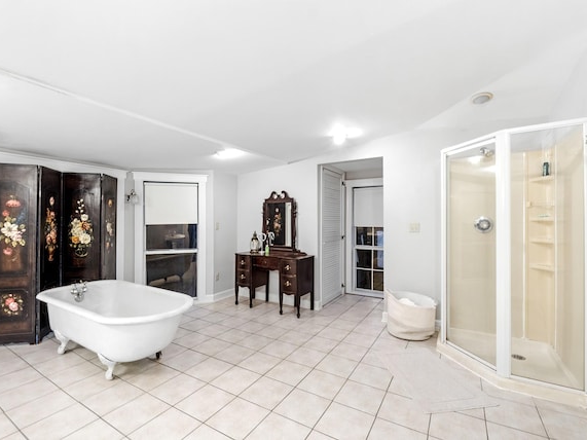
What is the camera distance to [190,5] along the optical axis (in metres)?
1.31

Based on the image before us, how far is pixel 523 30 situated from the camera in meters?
1.81

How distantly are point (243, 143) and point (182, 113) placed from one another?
958mm

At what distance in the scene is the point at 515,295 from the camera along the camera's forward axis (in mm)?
2346

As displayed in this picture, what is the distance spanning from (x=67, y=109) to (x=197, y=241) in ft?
8.96

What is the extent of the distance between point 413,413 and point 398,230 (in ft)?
6.90

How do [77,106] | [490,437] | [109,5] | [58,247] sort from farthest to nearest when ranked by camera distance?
1. [58,247]
2. [77,106]
3. [490,437]
4. [109,5]

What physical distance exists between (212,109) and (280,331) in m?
2.47

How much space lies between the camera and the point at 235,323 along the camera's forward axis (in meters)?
3.68

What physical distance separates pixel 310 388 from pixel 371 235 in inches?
123

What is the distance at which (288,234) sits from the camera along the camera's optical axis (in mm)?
4416

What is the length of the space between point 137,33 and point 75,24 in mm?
245

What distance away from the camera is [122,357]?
2356 millimetres

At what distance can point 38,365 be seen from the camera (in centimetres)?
265

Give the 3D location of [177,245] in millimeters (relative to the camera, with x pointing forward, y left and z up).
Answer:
(4624, 1817, -396)

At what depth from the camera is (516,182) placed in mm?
2385

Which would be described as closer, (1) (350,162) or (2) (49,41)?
(2) (49,41)

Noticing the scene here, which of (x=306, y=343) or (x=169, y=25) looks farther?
(x=306, y=343)

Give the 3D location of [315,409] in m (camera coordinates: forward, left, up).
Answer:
(2.00, -0.15, -1.30)

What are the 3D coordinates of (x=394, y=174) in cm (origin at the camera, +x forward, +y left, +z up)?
(364, -126, 57)

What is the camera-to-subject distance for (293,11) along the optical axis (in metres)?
1.41

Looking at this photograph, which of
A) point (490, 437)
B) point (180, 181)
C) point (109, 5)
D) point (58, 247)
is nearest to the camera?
point (109, 5)
